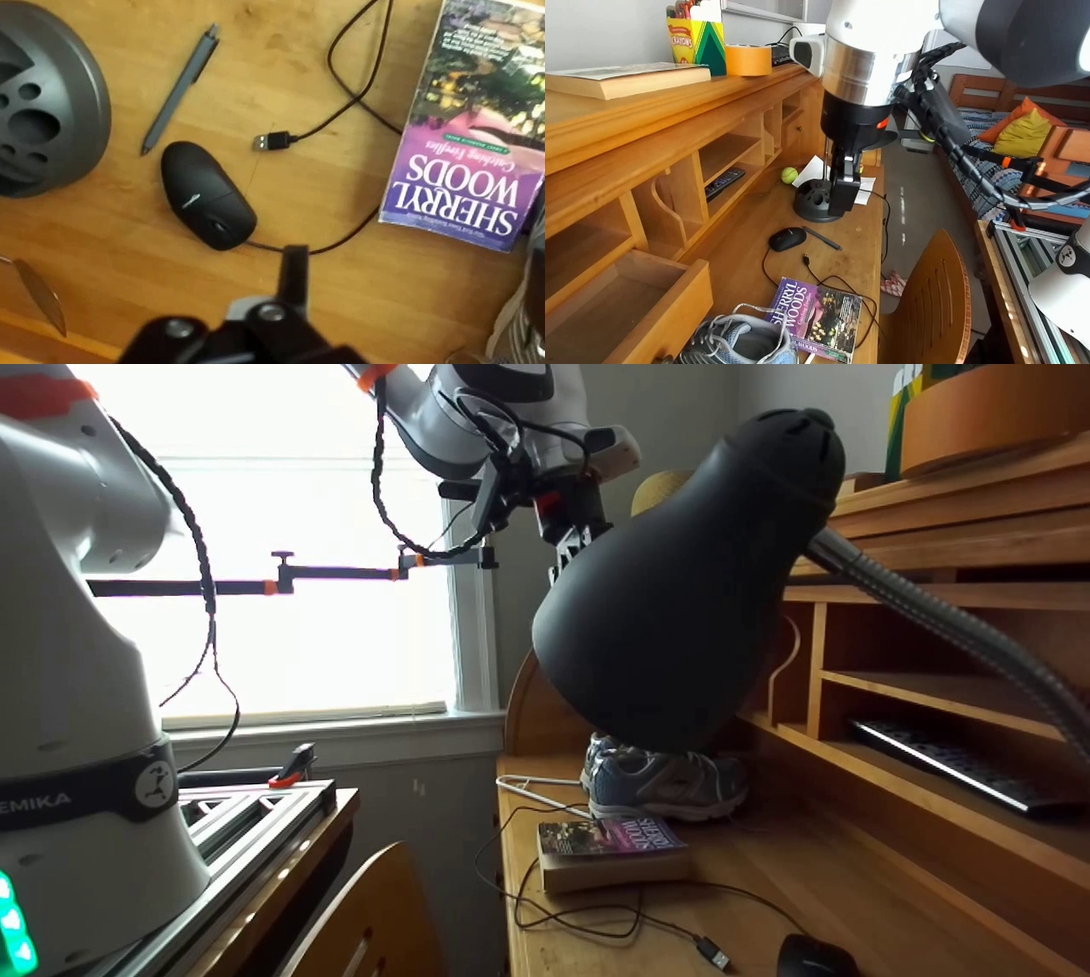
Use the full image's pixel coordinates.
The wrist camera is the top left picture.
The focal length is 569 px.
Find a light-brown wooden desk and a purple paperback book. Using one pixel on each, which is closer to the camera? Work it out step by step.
Light-brown wooden desk: at (276, 43), depth ≈ 44.9 cm
Purple paperback book: at (487, 121), depth ≈ 39.0 cm
Comparison: 39.0 < 44.9
Closer: purple paperback book
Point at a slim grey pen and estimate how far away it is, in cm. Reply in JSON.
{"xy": [179, 90], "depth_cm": 48.0}
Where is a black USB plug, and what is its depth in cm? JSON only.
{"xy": [276, 140], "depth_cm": 47.2}
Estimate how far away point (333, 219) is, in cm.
49.7
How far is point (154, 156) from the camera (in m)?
0.521
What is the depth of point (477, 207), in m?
0.419
